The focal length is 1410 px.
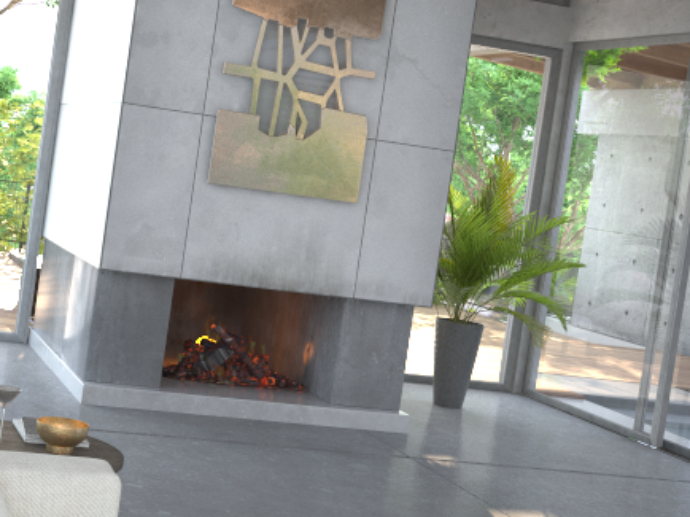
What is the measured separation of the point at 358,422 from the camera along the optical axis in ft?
27.8

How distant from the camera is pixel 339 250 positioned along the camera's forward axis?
27.3ft

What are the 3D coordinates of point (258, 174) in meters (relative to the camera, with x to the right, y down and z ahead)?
(-0.50, -0.48, 8.06)

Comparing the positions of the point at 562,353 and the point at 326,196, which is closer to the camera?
the point at 326,196

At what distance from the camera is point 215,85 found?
796cm

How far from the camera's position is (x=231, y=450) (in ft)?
23.8

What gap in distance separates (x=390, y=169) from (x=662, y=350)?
2441mm

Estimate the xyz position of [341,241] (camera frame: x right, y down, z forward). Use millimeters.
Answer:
(-27, -103, 8327)

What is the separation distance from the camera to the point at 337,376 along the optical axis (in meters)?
8.55

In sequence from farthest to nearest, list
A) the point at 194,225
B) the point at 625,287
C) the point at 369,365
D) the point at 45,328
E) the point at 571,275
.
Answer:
1. the point at 571,275
2. the point at 625,287
3. the point at 45,328
4. the point at 369,365
5. the point at 194,225

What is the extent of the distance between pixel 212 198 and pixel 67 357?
4.67 feet

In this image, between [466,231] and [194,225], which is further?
[466,231]

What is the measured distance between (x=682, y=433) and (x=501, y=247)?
1.65 metres

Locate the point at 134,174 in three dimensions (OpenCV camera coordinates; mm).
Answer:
(-1180, -473, 7843)

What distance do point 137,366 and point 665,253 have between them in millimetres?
3726

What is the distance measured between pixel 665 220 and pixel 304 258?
2.79 m

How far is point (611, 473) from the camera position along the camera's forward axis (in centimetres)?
837

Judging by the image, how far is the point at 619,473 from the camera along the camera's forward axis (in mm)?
8409

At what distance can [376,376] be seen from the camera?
28.3 feet

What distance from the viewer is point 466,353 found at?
9843mm

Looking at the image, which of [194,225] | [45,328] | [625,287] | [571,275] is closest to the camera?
[194,225]

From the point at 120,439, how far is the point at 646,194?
4508 mm

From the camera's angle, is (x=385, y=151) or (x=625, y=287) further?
(x=625, y=287)
